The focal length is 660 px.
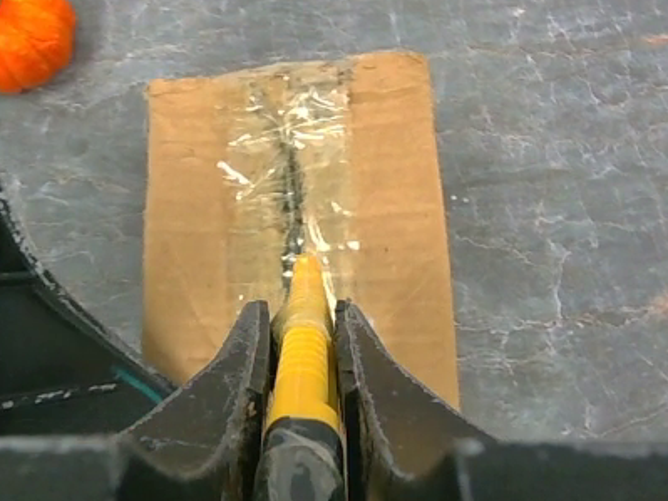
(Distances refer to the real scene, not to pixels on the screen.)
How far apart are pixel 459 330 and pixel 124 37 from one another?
27.6 cm

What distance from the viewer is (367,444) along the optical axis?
7.7cm

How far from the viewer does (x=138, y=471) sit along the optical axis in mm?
38

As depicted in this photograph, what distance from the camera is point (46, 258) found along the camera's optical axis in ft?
1.251

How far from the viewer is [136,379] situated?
8.89 inches

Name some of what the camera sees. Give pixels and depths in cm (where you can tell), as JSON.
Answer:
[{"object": "box", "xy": [198, 223]}, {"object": "small orange pumpkin", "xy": [25, 19], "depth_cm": 36.0}, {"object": "yellow utility knife", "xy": [303, 340], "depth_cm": 12.0}]

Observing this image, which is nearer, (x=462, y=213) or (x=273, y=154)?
(x=273, y=154)

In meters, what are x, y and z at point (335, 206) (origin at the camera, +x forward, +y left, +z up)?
(0.214, 0.000, 0.014)

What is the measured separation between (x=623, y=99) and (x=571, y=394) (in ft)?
0.604

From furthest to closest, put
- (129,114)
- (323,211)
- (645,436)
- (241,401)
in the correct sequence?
(129,114) > (645,436) > (323,211) > (241,401)

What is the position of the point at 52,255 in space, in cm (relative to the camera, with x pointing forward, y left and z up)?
(38.2, 16.7, -0.3)

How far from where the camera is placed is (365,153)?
0.219 meters

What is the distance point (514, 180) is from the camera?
397mm

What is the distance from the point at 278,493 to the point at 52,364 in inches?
6.05

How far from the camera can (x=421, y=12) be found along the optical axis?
41.8 centimetres

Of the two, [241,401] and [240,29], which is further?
[240,29]

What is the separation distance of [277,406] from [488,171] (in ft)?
1.066

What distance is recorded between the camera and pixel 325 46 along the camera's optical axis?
41.2 centimetres
